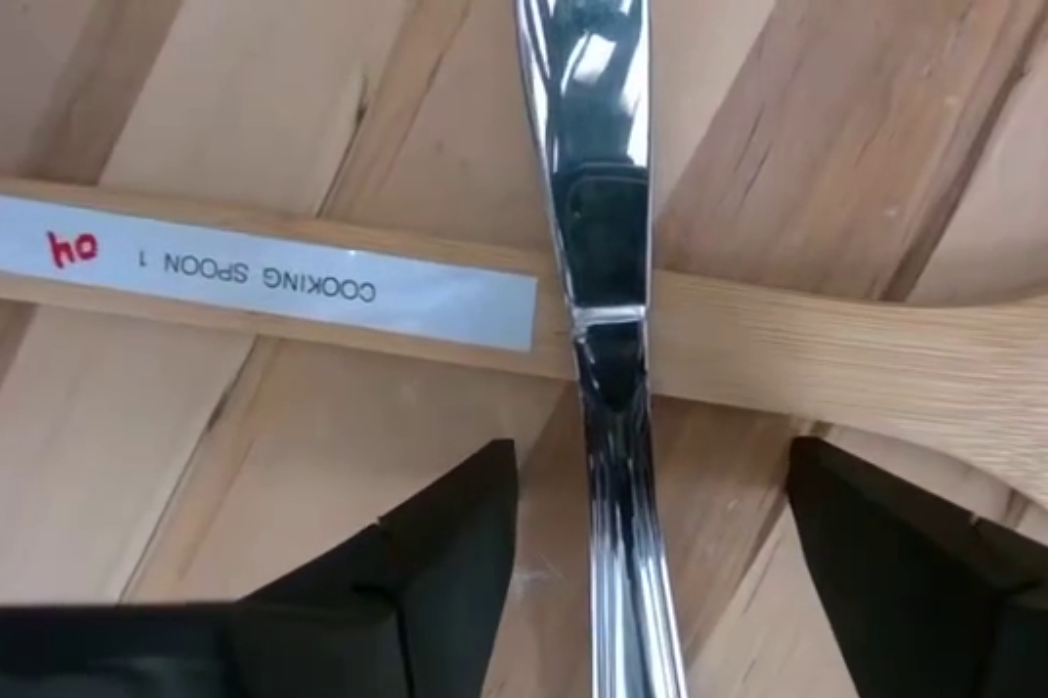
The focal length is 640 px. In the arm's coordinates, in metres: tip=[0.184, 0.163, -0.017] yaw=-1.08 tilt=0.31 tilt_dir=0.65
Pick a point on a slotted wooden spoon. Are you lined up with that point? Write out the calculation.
Slotted wooden spoon: pixel (886, 352)
Going straight down, the gripper lands at: (664, 463)
Offset right in the image ~ 0.035 m
Offset up in the image ~ 0.020 m
Image right, in the arm's axes = (cos(yaw), sin(yaw)) = (cos(-1.08), sin(-1.08)) = (0.471, -0.882)
Image up, in the arm's axes = (-sin(yaw), cos(yaw)) = (0.882, 0.471)
Move = offset right * image right + offset up * image up = 0.035 * (0.471, -0.882) + 0.020 * (0.882, 0.471) = (0.034, -0.021) m
Goal = tip + move = (0.184, 0.163) + (0.034, -0.021) = (0.218, 0.142) m
Distance to move = sqrt(0.034**2 + (-0.021)**2) = 0.040 m
Lined up (within 0.02 m)? 0.040 >= 0.02, so no
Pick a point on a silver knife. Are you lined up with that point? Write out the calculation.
Silver knife: pixel (609, 294)
Going straight down, the gripper lands at: (664, 463)
Offset right in the image ~ -0.009 m
Offset up in the image ~ 0.028 m
Image right, in the arm's axes = (cos(yaw), sin(yaw)) = (cos(-1.08), sin(-1.08)) = (0.471, -0.882)
Image up, in the arm's axes = (-sin(yaw), cos(yaw)) = (0.882, 0.471)
Move = offset right * image right + offset up * image up = -0.009 * (0.471, -0.882) + 0.028 * (0.882, 0.471) = (0.020, 0.021) m
Goal = tip + move = (0.184, 0.163) + (0.020, 0.021) = (0.204, 0.184) m
Distance to move = sqrt(0.020**2 + 0.021**2) = 0.029 m
Lined up (within 0.02 m)? 0.029 >= 0.02, so no
